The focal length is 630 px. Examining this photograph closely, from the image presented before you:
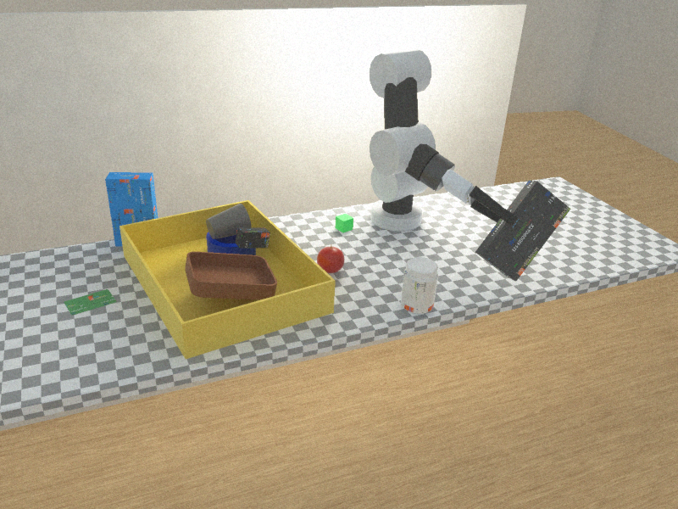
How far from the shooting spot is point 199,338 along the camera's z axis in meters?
1.082

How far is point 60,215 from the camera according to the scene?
1.683m

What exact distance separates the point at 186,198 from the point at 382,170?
69.9 cm

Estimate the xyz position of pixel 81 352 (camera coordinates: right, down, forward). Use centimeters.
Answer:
(-44.8, 17.1, 109.1)

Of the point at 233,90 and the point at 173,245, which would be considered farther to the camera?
the point at 233,90

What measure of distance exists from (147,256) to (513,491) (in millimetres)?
1232

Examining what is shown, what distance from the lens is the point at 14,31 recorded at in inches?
56.71

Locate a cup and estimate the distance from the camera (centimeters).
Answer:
[228,221], 133.8 centimeters

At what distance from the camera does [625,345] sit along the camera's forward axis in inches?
96.30

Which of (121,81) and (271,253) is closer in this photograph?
(271,253)

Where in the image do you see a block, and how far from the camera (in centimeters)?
(344, 222), 150.7 centimeters

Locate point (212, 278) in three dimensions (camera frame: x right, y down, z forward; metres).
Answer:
(-0.246, 0.047, 1.215)

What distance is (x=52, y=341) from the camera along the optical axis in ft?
3.652

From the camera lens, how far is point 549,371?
229.2cm

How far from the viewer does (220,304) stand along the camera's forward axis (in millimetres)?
1228

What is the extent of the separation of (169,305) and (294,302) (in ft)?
0.737

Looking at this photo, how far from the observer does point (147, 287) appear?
4.051ft

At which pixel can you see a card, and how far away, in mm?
(89,302), 1220 mm

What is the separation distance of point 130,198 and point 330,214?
1.636ft

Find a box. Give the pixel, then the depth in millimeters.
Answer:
(525, 232), 1265 millimeters

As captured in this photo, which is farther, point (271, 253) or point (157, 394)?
point (157, 394)
